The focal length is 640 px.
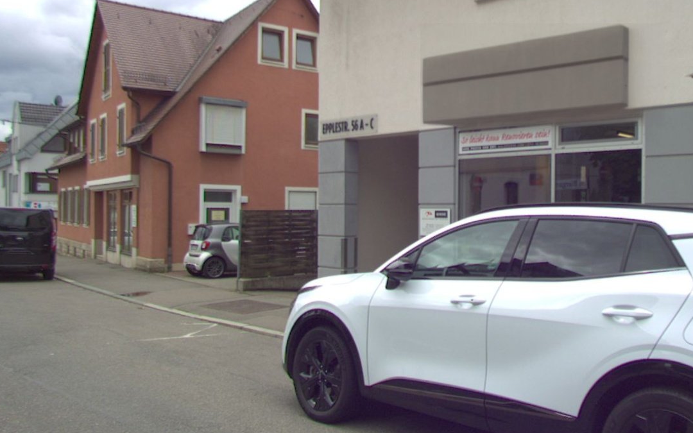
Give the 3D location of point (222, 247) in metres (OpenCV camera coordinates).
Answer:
(-3.40, 0.84, 18.58)

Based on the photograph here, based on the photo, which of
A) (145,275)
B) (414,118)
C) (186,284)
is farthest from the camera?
(145,275)

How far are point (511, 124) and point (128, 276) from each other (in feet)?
47.5

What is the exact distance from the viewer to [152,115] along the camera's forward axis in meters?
22.0

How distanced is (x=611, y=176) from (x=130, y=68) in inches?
711

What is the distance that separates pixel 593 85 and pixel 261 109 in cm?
1600

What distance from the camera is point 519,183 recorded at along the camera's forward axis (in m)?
12.2

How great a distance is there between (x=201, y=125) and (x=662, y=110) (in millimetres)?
16393

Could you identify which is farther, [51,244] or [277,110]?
[277,110]

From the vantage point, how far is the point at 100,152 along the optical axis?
26.0 m

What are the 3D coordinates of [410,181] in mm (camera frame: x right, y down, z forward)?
(1290, -667, 12660)

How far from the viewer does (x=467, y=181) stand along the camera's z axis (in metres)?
9.54

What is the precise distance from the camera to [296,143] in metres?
22.9

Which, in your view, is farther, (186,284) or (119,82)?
(119,82)

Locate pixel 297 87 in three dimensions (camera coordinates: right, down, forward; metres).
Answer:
(-1.67, -4.44, 22.92)

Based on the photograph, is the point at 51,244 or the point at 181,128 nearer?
the point at 51,244

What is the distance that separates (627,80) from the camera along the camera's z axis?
7.17 m

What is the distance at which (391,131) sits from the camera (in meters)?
10.3

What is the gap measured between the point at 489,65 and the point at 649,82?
7.57 feet

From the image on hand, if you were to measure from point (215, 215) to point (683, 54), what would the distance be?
17.1 m

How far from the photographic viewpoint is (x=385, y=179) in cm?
1226

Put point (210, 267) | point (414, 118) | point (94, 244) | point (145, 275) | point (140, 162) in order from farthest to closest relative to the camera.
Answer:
1. point (94, 244)
2. point (140, 162)
3. point (145, 275)
4. point (210, 267)
5. point (414, 118)

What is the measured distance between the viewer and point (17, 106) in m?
50.9
